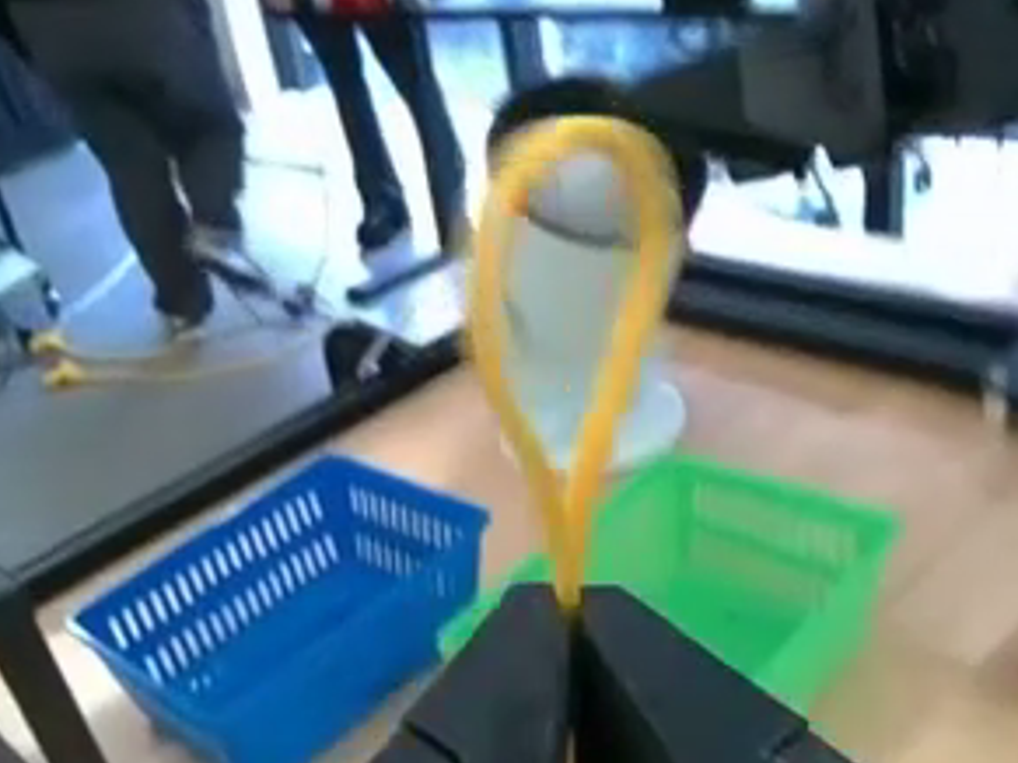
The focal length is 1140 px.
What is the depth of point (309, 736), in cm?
44.7
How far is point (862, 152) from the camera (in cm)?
37.1
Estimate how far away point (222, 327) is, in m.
3.073
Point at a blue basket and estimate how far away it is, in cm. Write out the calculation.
Location: (260, 635)
Edges: (156, 719), (433, 494)
Size in the image = sqrt((433 - 156)^2 + (719 - 494)^2) = 357 px
True size ≈ 15.4 cm
Distance = focal length * true size / size in the image = 1140 * 15.4 / 357 = 49.2 cm
